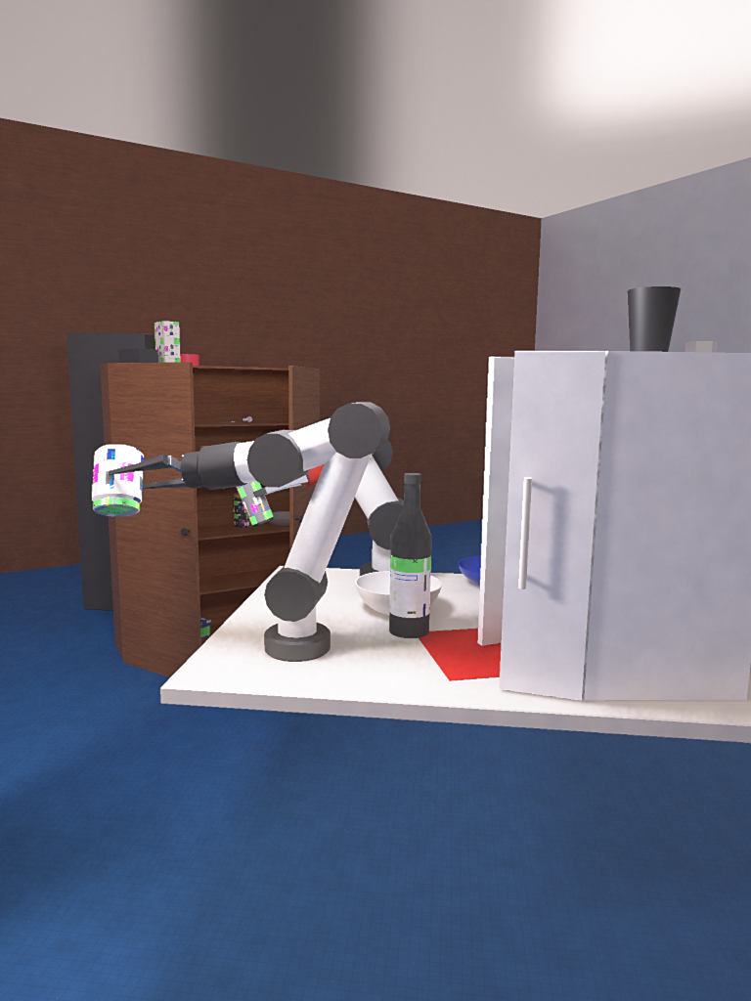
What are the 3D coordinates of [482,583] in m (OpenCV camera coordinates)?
(0.189, 0.146, 1.187)

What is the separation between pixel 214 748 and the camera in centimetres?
206.0

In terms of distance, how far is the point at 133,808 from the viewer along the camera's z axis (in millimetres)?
1761

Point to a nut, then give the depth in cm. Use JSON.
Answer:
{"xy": [701, 346], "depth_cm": 99.2}

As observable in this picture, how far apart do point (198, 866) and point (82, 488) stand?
2129mm

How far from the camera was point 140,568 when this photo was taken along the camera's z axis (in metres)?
2.549

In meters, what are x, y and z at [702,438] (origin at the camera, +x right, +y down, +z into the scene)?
(0.459, -0.087, 0.941)

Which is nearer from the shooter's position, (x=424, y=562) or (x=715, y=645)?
(x=715, y=645)

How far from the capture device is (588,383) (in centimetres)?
92.3

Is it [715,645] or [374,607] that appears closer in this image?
[715,645]

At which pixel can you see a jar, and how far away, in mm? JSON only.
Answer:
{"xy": [116, 487], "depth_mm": 1141}

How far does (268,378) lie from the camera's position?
9.993 feet

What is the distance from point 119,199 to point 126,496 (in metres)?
3.484

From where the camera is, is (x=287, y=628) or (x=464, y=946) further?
(x=464, y=946)

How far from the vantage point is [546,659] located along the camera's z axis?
100.0 centimetres

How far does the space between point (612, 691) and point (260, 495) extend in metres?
0.862

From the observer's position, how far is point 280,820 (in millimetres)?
1721

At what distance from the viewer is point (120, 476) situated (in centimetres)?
114.9

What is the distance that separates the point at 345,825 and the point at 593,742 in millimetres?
873
